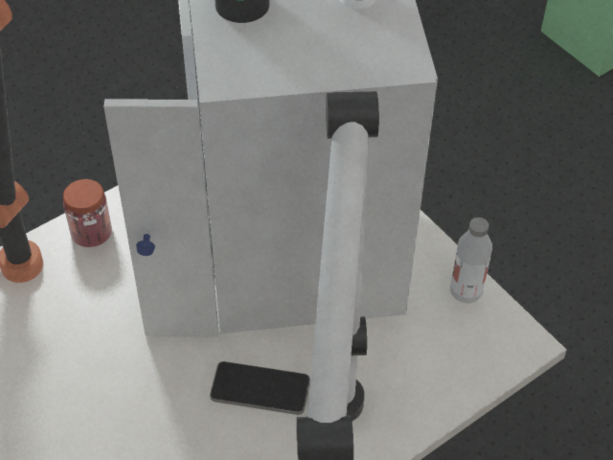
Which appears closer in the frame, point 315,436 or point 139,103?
point 315,436

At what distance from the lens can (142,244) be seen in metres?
1.687

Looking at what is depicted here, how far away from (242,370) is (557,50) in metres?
1.884

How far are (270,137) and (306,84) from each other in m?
0.093

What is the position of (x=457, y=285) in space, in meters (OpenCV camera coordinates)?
(0.251, 0.092, 1.946)

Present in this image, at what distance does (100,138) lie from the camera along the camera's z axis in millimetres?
3160

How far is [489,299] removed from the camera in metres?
1.976

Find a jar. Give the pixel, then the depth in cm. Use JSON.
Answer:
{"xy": [87, 213], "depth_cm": 196.5}

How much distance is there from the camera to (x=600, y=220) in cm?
299.6

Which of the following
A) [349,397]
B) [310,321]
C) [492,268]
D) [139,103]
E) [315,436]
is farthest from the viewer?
[492,268]

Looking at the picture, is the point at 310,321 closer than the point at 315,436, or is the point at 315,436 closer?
the point at 315,436

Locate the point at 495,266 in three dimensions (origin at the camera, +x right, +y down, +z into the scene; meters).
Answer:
(0.470, 0.092, 2.901)

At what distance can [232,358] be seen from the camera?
74.72 inches

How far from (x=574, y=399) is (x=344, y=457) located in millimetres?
1502

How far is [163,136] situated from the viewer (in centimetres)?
154.6

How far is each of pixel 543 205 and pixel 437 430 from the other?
132.9cm

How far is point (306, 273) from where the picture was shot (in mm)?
1828

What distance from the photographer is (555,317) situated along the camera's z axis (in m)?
2.808
